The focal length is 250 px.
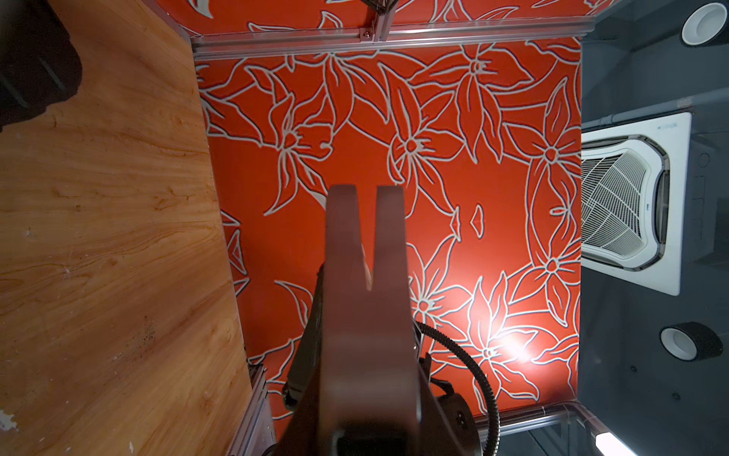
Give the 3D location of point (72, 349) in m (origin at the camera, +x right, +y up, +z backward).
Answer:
(-0.271, -0.110, -0.233)

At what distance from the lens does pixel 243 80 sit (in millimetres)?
599

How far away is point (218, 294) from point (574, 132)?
94.7 cm

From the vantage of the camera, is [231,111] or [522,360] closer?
[231,111]

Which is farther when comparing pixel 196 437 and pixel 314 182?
pixel 314 182

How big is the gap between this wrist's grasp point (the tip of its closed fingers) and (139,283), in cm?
36.0

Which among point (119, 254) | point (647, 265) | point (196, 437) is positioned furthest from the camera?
point (647, 265)

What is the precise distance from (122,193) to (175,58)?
10.82 inches

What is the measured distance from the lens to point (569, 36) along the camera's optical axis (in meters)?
0.667

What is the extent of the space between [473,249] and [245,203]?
60.7 cm

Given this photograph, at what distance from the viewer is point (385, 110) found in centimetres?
63.9

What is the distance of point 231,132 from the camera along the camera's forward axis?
61.0 cm

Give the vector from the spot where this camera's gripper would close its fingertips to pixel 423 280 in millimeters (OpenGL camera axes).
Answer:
(149, -103, -603)

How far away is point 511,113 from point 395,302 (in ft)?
2.482

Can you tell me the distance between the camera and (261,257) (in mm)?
652

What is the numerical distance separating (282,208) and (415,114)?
1.317 feet

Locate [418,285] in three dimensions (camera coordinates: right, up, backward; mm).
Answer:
(136, -167, -699)

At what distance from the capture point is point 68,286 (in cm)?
23.7

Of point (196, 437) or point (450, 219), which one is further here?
point (450, 219)

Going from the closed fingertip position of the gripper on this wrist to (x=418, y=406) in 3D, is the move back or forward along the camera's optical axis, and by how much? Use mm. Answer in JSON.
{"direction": "back", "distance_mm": 30}

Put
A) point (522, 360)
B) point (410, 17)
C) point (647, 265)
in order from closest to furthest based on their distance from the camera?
point (410, 17) → point (522, 360) → point (647, 265)

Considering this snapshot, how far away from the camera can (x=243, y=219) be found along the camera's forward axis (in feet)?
2.087

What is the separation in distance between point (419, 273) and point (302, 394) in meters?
0.648

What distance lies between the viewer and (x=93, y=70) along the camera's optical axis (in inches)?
11.31

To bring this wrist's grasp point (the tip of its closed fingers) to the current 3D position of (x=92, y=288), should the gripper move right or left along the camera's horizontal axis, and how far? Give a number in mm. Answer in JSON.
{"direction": "left", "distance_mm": 279}

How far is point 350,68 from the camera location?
62.1 cm

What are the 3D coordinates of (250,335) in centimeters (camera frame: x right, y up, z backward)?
(-31.3, -28.3, -67.3)
